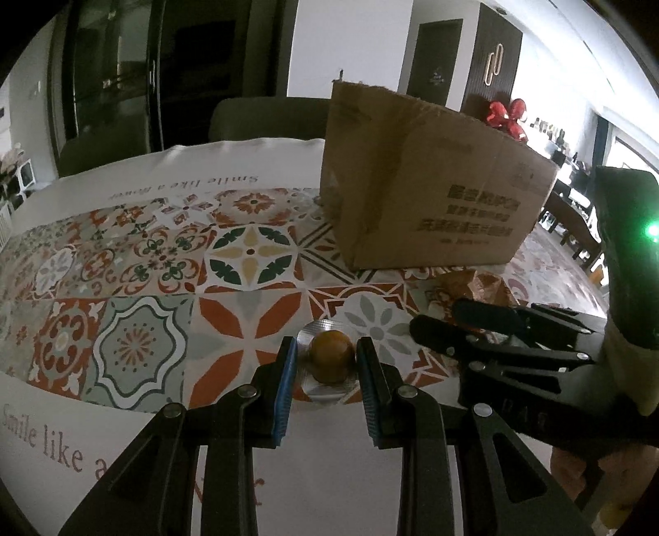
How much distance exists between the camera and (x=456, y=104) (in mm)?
1859

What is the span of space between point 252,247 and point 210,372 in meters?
0.13

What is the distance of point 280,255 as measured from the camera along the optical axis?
22.9 centimetres

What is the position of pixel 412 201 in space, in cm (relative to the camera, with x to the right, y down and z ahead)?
(6.5, -5.9, 17.5)

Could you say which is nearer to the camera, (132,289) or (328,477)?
(328,477)

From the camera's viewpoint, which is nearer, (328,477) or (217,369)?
(328,477)

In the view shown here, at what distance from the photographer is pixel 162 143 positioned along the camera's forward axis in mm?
1102

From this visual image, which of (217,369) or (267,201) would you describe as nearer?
(217,369)

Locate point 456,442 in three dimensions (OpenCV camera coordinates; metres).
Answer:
(0.041, 0.051, 0.060)

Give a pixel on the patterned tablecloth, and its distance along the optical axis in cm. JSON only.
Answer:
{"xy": [156, 255], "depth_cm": 21.1}

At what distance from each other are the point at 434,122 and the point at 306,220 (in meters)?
0.18

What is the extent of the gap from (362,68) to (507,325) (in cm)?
139.9

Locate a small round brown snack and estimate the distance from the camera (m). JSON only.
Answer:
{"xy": [332, 363], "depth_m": 0.118}

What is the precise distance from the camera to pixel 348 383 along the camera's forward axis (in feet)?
0.40

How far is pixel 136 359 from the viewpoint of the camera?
0.14 meters

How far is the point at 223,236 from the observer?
0.24 m

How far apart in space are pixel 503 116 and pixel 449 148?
9.226 feet

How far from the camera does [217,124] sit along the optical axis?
1.609 ft

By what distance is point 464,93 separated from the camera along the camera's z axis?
169.1 cm
